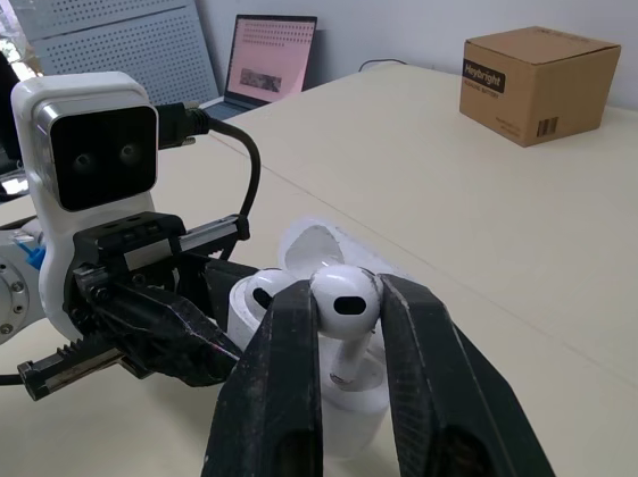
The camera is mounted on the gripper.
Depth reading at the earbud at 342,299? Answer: 0.092 meters
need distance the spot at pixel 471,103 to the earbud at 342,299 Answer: 0.541 meters
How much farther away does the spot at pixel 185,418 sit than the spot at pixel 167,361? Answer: 0.143 meters
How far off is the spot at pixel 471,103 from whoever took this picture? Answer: 0.566 meters
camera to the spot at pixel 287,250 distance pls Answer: 0.152 meters
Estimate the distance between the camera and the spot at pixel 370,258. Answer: 0.130 meters
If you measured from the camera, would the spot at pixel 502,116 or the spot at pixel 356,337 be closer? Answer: The spot at pixel 356,337
